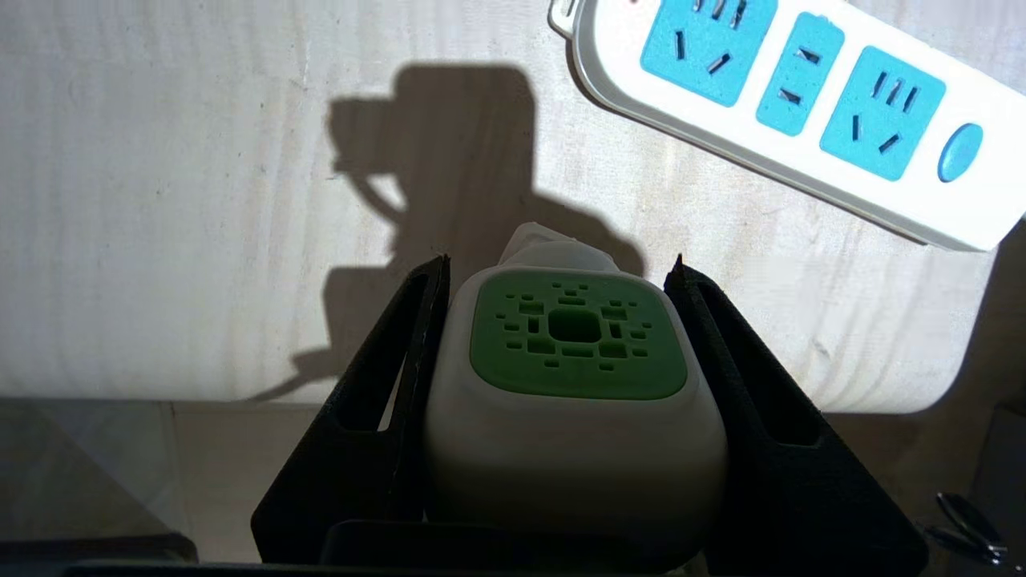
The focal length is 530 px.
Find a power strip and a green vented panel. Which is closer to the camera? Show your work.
Power strip: pixel (801, 111), depth ≈ 16.8 cm
Green vented panel: pixel (572, 377), depth ≈ 8.0 cm
Depths: 8.0 < 16.8
Closer: green vented panel
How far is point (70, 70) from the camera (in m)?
0.17
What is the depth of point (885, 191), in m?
0.18
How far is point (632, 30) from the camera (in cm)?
15.5
